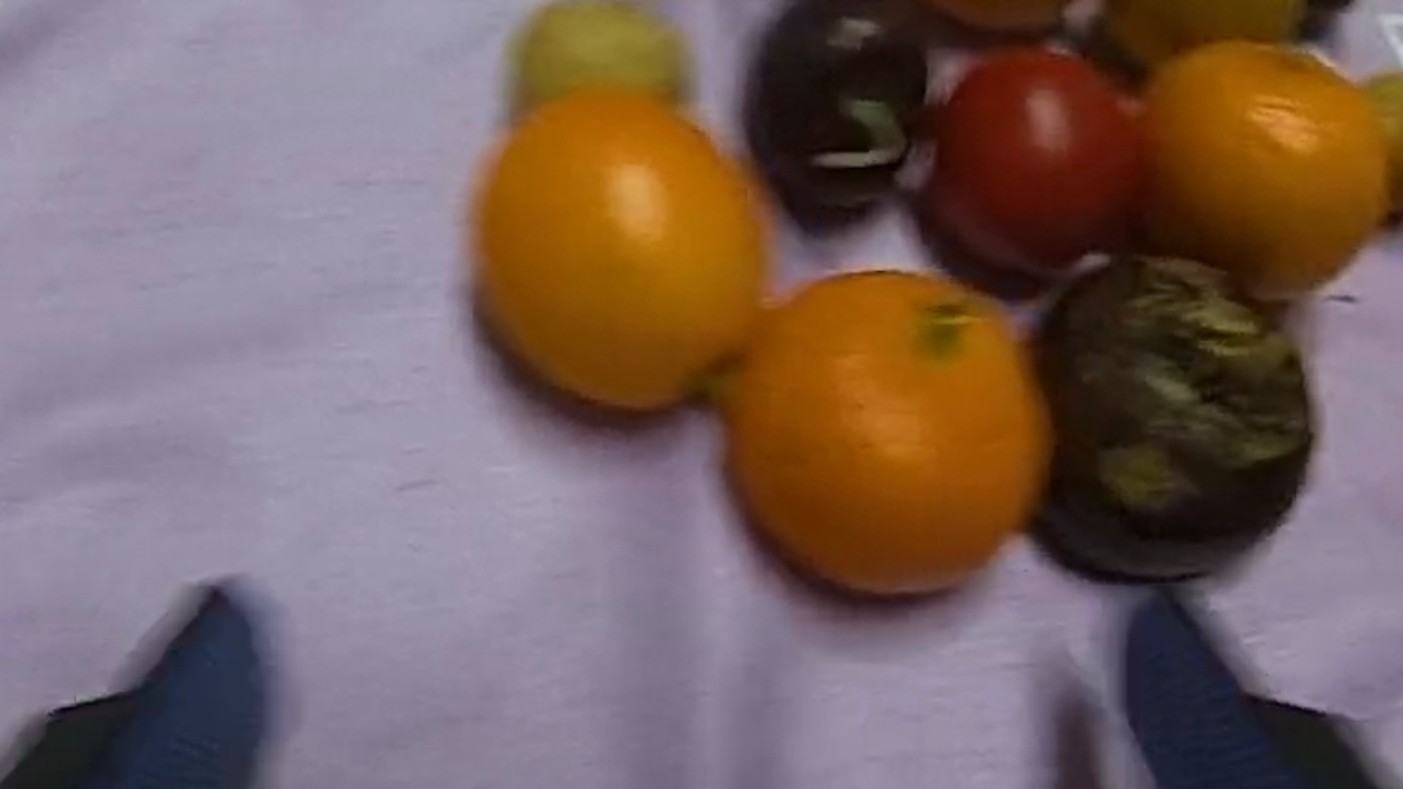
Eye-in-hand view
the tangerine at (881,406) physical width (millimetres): 37
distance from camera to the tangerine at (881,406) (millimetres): 123
